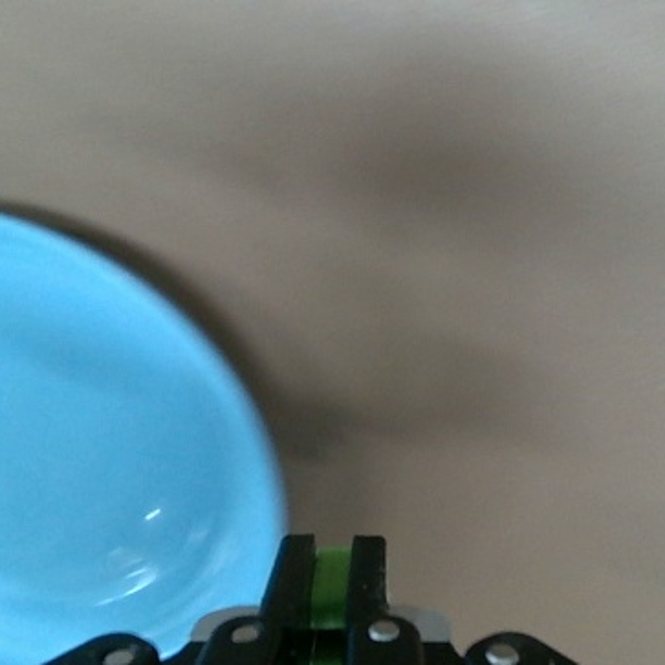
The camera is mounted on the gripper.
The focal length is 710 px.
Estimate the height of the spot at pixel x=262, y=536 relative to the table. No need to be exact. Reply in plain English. Its height is 2 cm.
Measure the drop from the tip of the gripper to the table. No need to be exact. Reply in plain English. The drop is 8 cm.
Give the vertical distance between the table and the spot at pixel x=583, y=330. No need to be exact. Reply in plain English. Its height is 0 cm.
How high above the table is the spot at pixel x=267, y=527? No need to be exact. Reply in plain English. It's 2 cm up.
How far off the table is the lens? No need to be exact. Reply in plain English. The camera is at 20 cm.
